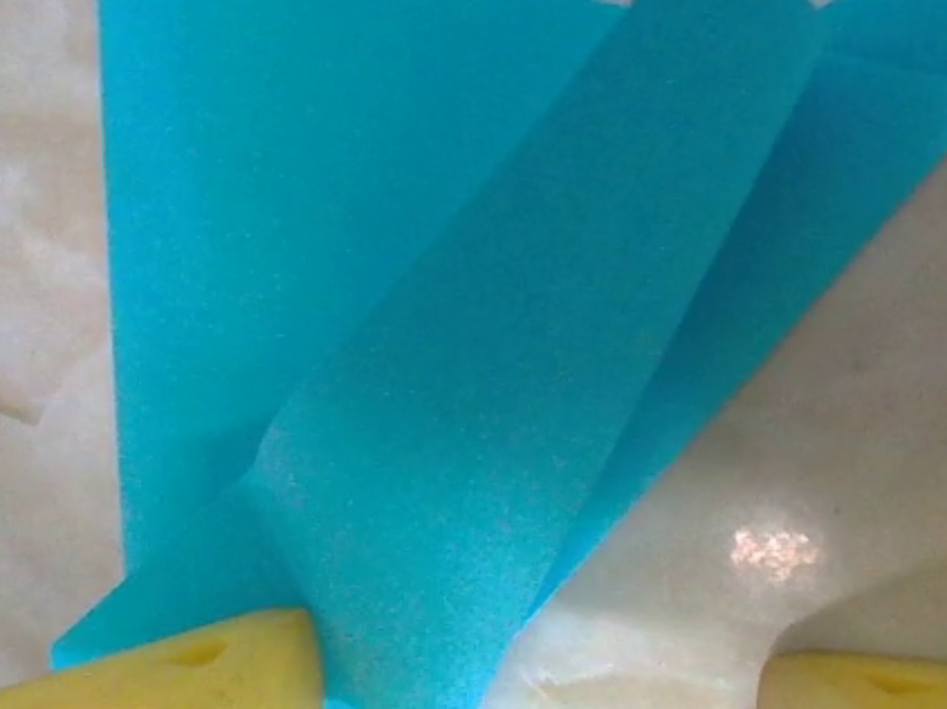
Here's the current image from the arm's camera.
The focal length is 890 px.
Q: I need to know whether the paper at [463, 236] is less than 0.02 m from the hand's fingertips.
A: no
